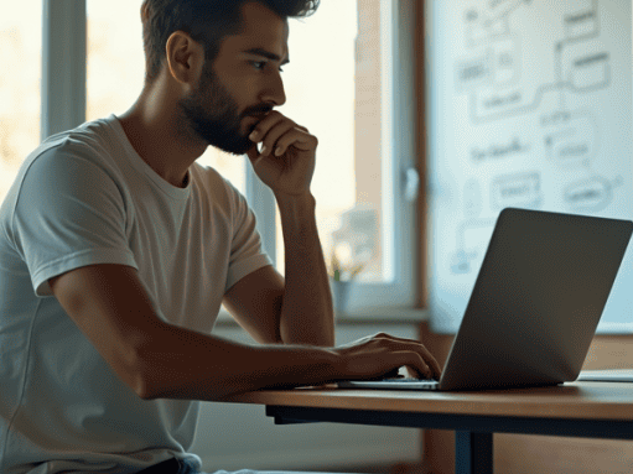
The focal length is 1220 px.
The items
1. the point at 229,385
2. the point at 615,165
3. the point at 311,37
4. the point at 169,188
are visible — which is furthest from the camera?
the point at 311,37

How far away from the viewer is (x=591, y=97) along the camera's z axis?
14.3 feet

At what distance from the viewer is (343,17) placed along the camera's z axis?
16.8 ft

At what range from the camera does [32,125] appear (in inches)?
175

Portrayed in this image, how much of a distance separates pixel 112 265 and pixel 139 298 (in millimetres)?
54

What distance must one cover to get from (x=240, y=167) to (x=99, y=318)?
3391 millimetres

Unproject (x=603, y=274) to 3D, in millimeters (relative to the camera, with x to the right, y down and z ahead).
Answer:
(364, 47, 1519)

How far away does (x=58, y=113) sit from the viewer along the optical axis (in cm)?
446

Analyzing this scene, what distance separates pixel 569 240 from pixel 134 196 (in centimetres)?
61

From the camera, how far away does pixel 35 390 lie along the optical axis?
1601 millimetres

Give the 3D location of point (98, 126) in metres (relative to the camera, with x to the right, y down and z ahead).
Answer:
(-0.30, -0.15, 1.71)

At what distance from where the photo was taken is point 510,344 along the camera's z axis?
4.60 ft

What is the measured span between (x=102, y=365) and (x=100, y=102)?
10.2 ft

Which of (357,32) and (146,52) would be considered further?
(357,32)

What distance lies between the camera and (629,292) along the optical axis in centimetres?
419

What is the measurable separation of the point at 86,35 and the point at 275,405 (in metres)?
3.30

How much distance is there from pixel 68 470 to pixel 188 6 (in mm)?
664

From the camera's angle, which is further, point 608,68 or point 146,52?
point 608,68

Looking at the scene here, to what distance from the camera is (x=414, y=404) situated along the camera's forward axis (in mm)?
1249

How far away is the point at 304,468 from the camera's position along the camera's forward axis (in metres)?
4.67

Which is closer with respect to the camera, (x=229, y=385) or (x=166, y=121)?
(x=229, y=385)

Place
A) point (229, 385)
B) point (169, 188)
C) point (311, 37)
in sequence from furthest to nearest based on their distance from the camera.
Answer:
point (311, 37) > point (169, 188) > point (229, 385)

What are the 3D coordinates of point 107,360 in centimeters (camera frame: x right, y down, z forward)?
(-25, 15, 148)
